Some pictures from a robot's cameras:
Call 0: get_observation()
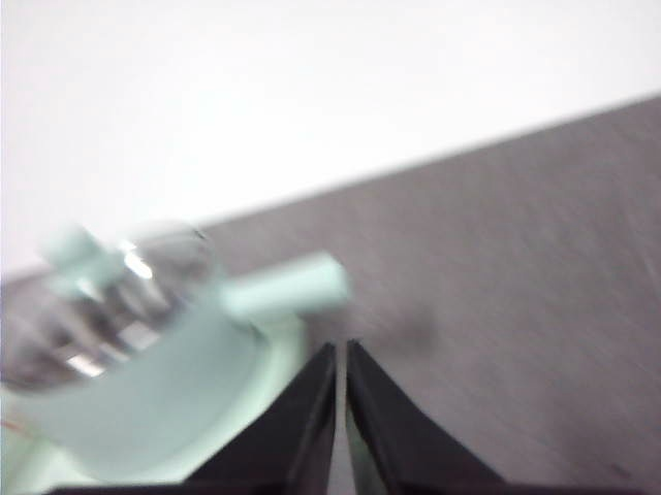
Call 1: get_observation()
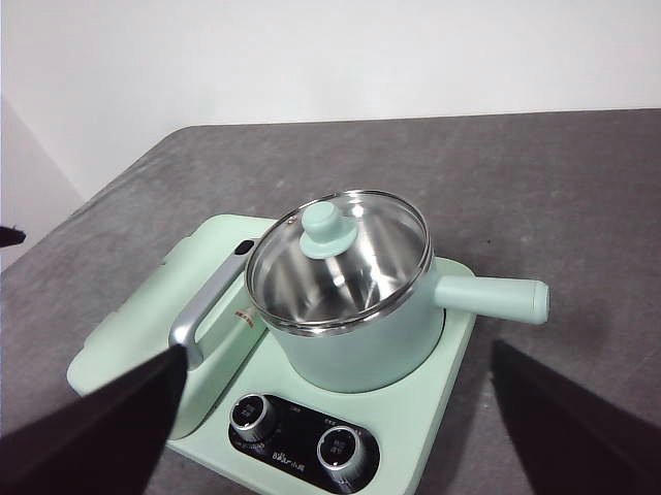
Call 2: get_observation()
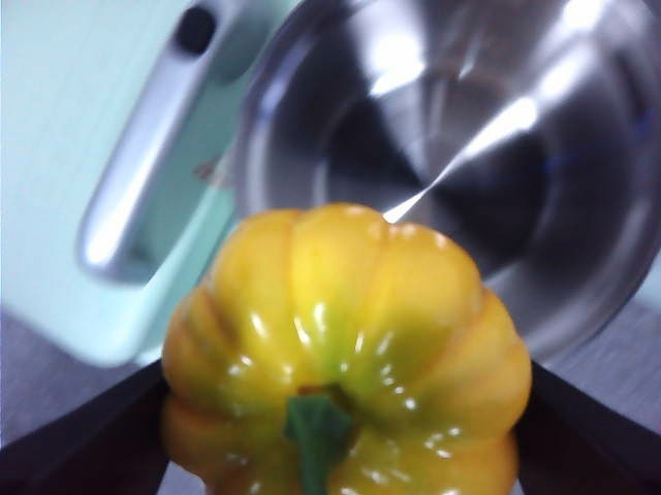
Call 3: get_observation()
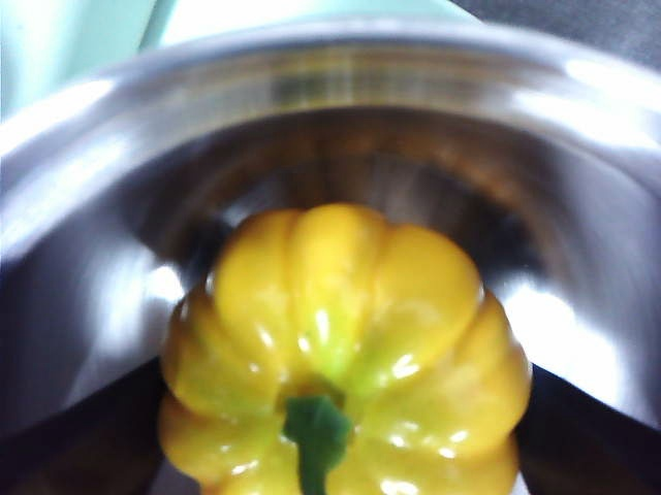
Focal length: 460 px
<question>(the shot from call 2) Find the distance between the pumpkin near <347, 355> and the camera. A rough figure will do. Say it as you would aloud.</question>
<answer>Eight centimetres</answer>
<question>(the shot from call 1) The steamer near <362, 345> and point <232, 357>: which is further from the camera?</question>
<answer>Point <232, 357></answer>
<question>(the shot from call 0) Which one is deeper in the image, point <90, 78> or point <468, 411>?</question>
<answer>Point <90, 78></answer>
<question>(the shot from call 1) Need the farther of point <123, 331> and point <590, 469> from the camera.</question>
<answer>Point <123, 331></answer>
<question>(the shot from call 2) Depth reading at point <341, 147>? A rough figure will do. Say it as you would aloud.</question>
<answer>Twenty centimetres</answer>
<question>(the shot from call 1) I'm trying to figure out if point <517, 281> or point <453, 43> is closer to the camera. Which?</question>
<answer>Point <517, 281></answer>
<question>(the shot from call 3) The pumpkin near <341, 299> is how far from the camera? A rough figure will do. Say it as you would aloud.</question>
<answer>Eight centimetres</answer>
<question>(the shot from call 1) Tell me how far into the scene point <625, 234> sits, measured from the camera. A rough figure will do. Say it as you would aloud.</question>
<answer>Forty-nine centimetres</answer>
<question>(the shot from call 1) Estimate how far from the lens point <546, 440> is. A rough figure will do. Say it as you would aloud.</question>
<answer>Nine centimetres</answer>
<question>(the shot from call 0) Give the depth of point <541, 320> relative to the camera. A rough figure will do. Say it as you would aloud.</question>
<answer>Thirty-six centimetres</answer>
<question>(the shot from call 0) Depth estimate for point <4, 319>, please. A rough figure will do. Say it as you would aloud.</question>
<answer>Thirty-two centimetres</answer>
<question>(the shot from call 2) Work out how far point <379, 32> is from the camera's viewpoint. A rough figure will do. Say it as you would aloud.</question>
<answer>Eighteen centimetres</answer>
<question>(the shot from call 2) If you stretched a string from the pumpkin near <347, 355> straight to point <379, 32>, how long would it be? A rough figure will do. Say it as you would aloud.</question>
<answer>Fourteen centimetres</answer>
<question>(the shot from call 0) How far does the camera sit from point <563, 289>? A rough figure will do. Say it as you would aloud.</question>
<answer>Thirty-eight centimetres</answer>
